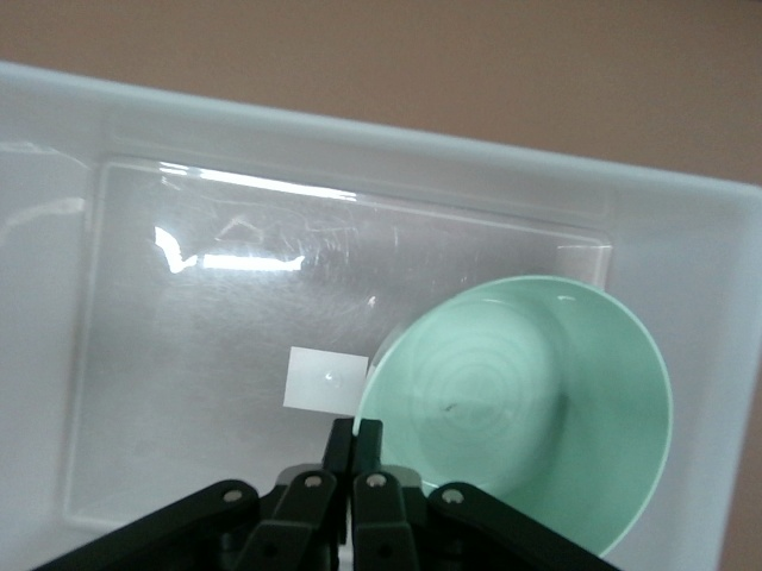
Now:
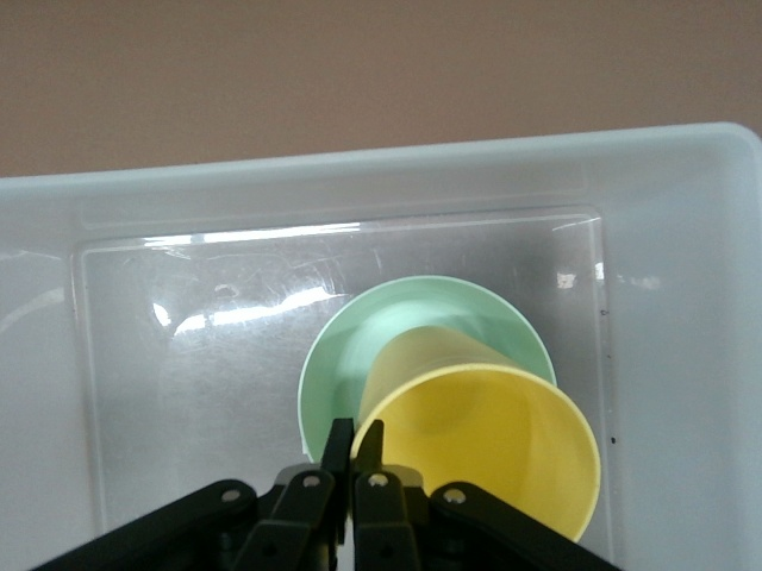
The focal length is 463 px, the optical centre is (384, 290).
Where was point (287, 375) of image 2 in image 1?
[284, 328]
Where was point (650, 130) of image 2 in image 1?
[690, 178]
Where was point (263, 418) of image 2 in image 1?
[252, 364]
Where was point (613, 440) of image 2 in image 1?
hidden
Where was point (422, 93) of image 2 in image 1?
[473, 87]
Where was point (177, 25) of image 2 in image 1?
out of view
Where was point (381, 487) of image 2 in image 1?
on the gripper
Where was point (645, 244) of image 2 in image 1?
[648, 280]
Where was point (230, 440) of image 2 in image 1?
[215, 379]
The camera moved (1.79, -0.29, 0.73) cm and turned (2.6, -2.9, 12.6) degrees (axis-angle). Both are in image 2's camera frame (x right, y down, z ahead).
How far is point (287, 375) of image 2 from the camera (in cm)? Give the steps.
Match in image 1: (284, 328)
Lens distortion: small
Without the rotation = (284, 328) rotated by (-2.6, 2.9, -12.6) degrees = (321, 367)
Disparity in x = 321 - 287 = 34 px
Pixels from centre = 321 - 384 = -63 px
Depth = (focal length × move right - pixels from centre × move ahead) / disparity = (463 × 1.79 - (-63) × 0.73) / 34 = (828.77 - (-45.99)) / 34 = 874.76 / 34 = 25.7 cm
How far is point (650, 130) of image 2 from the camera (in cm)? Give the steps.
Match in image 1: (690, 178)
Lens distortion: small
Without the rotation = (690, 178) rotated by (-2.6, 2.9, -12.6) degrees = (690, 129)
Disparity in x = 690 - 650 = 40 px
Pixels from centre = 690 - 384 = 306 px
Depth = (focal length × move right - pixels from centre × move ahead) / disparity = (463 × 1.79 - 306 × 0.73) / 40 = (828.77 - 223.38) / 40 = 605.39 / 40 = 15.1 cm
